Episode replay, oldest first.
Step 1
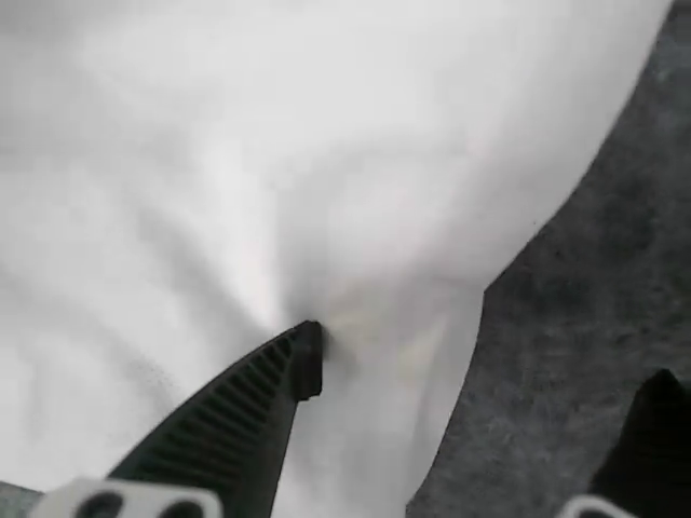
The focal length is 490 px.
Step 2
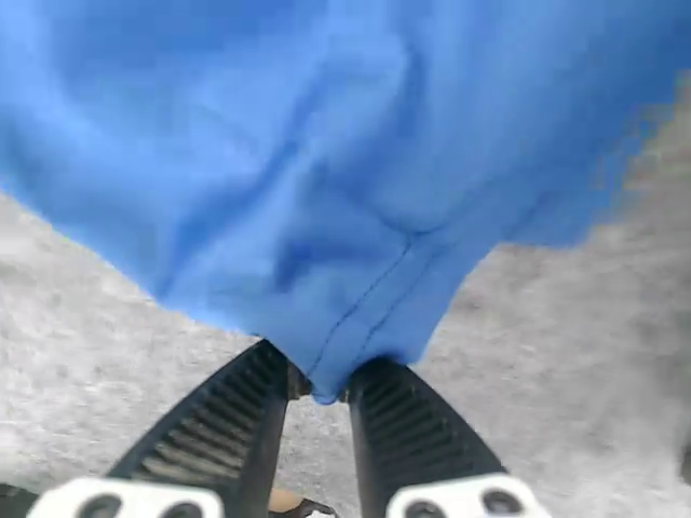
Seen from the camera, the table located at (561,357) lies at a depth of 0.175 m.
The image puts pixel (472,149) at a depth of 0.124 m.
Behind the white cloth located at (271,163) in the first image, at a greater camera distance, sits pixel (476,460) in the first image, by 0.021 m.
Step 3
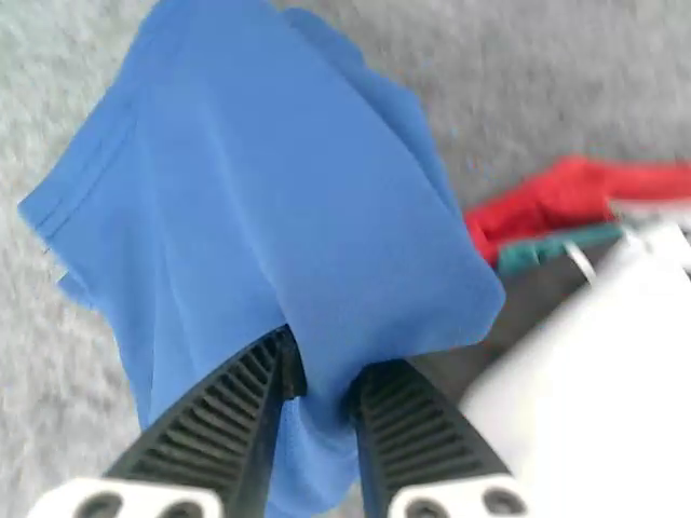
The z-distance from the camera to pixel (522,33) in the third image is 0.223 m.
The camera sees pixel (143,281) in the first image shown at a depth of 0.133 m.
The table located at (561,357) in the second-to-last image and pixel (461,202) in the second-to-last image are 0.081 m apart.
